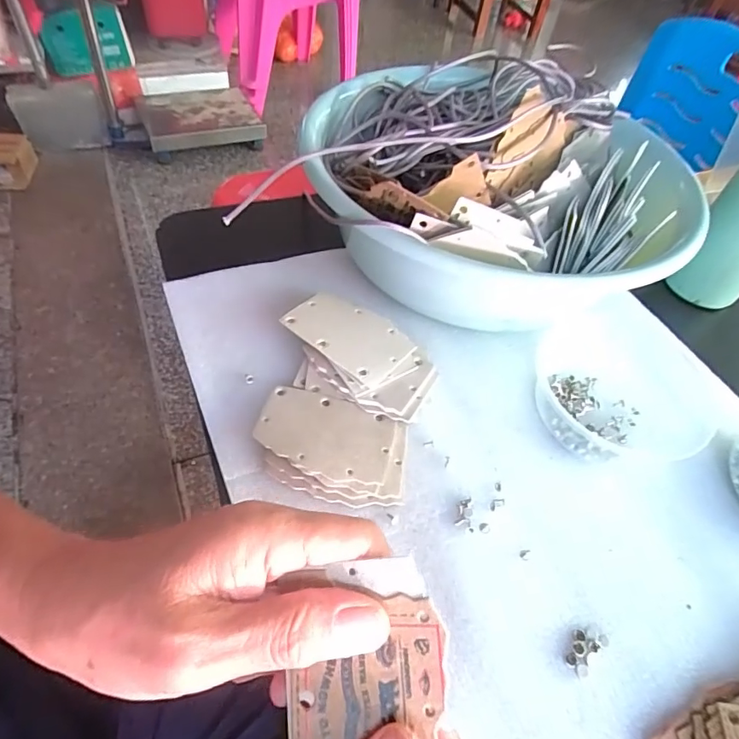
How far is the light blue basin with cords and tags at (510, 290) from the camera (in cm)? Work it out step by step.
Opposite edges: (298, 137), (705, 241)
Real size ≈ 32.9 cm
Apparent size = √((705 − 298)² + (241 − 137)²) = 420 px
Focal length ≈ 490 px
Depth = focal length × real size ÷ apparent size = 490 × 32.9 ÷ 420 = 38.4 cm
